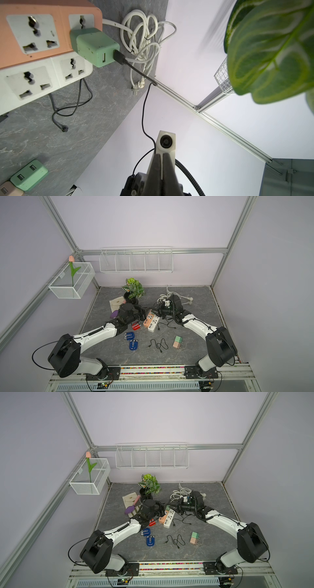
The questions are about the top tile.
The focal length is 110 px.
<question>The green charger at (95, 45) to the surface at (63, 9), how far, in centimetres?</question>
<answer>4.2 cm</answer>
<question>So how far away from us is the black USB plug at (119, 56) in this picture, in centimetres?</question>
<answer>15.1 cm</answer>
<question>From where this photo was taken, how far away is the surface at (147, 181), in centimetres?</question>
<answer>6.5 cm</answer>
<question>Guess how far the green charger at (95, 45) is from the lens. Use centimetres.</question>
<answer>13.2 cm</answer>
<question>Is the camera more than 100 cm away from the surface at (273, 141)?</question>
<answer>no</answer>
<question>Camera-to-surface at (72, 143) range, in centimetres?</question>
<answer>31.7 cm</answer>
